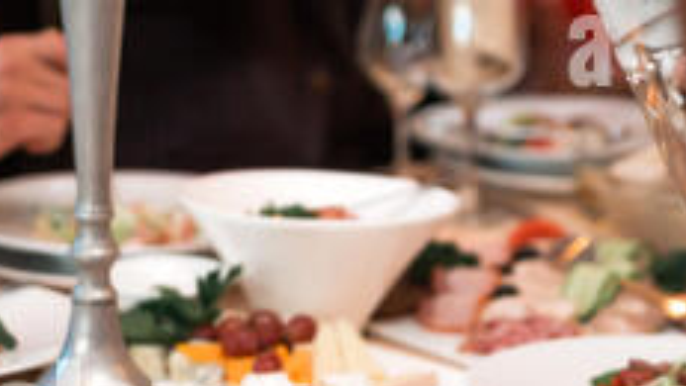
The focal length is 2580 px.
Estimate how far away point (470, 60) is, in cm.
262.6
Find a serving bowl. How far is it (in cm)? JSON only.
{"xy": [319, 244], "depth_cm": 187.1}
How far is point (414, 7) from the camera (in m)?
2.65
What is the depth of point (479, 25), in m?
2.64
